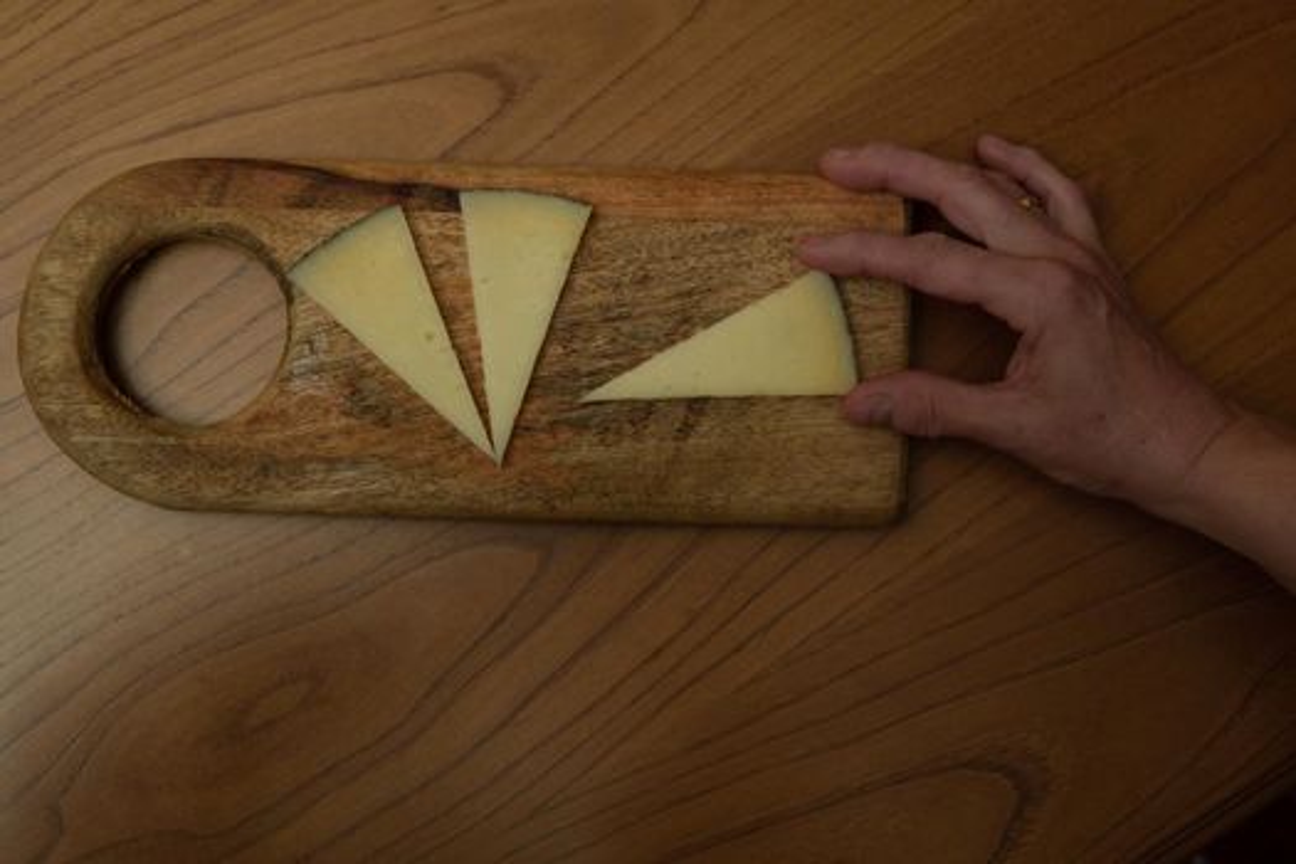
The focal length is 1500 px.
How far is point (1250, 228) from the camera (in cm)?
56.9
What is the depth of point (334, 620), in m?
0.552
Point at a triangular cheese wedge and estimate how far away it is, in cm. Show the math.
Location: (754, 351)
Edge pixels: (583, 398), (845, 327)
Size in pixels = √((845 - 583)² + (398 - 327)²) = 271 px
Physical size ≈ 9.8 cm
Depth = focal length × physical size / size in pixels = 1500 × 9.8 / 271 = 54.2 cm
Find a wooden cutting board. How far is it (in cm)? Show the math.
Location: (398, 435)
Edge pixels: (20, 332), (894, 369)
Size in pixels = √((894 - 20)² + (369 - 332)²) = 875 px
Physical size ≈ 31.6 cm
Depth = focal length × physical size / size in pixels = 1500 × 31.6 / 875 = 54.2 cm
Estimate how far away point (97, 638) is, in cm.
55.1
